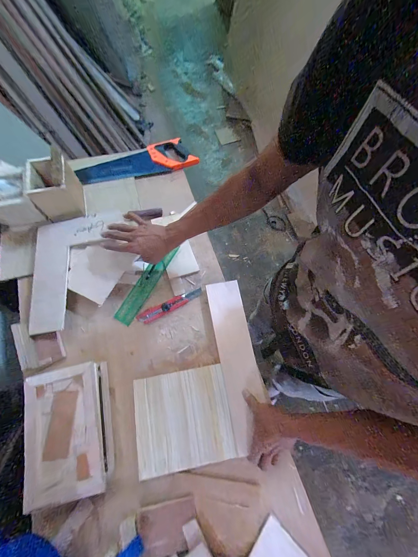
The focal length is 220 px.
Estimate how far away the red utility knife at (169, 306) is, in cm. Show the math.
Opposite edges: (138, 321), (201, 288)
True size across the line of sight ≈ 18.7 cm
Size in the image = √((201 - 138)² + (321 - 288)²) = 71 px
Distance = focal length · true size / size in the image = 220 · 18.7 / 71 = 57.9 cm
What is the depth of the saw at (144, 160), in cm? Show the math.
Opposite edges: (79, 179), (188, 151)
True size across the line of sight ≈ 36.9 cm
Size in the image = √((188 - 79)² + (179 - 151)²) = 113 px
Distance = focal length · true size / size in the image = 220 · 36.9 / 113 = 71.8 cm
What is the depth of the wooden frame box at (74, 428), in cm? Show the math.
Opposite edges: (68, 366), (68, 502)
True size across the line of sight ≈ 27.4 cm
Size in the image = 502 - 366 = 136 px
Distance = focal length · true size / size in the image = 220 · 27.4 / 136 = 44.3 cm
